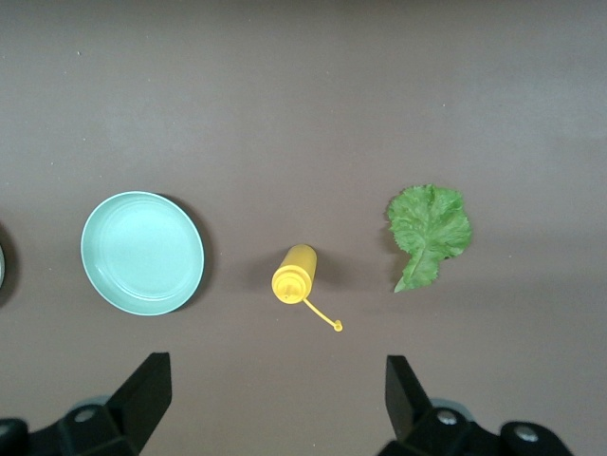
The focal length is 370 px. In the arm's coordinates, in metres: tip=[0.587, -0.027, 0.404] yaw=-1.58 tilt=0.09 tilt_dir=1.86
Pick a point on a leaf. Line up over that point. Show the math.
Leaf: at (431, 228)
Going straight down, the gripper lands at: (319, 230)
Error right in the picture ≈ 0.165 m
Error up in the picture ≈ 0.006 m
Picture right, in the arm's axes = (cos(yaw), sin(yaw)) = (cos(-1.58), sin(-1.58)) = (-0.009, -1.000)
Picture up, in the arm's axes = (-sin(yaw), cos(yaw)) = (1.000, -0.009)
Move = error right × picture right + error up × picture up = 0.165 × (-0.009, -1.000) + 0.006 × (1.000, -0.009) = (0.005, -0.165) m
New position = tip + move = (0.587, -0.027) + (0.005, -0.165) = (0.592, -0.192) m
Distance to move = √(0.005² + (-0.165)²) = 0.165 m
Lined up before the move (within 0.02 m)? 0.165 ≥ 0.02, so no
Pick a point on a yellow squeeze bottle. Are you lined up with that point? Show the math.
Yellow squeeze bottle: at (294, 275)
Going straight down, the gripper lands at: (319, 230)
Error right in the picture ≈ -0.023 m
Error up in the picture ≈ -0.032 m
Picture right, in the arm's axes = (cos(yaw), sin(yaw)) = (cos(-1.58), sin(-1.58)) = (-0.009, -1.000)
Picture up, in the arm's axes = (-sin(yaw), cos(yaw)) = (1.000, -0.009)
Move = error right × picture right + error up × picture up = -0.023 × (-0.009, -1.000) + (-0.032) × (1.000, -0.009) = (-0.032, 0.023) m
New position = tip + move = (0.587, -0.027) + (-0.032, 0.023) = (0.555, -0.004) m
Distance to move = √((-0.032)² + 0.023²) = 0.039 m
Lined up (within 0.02 m)? 0.039 ≥ 0.02, so no
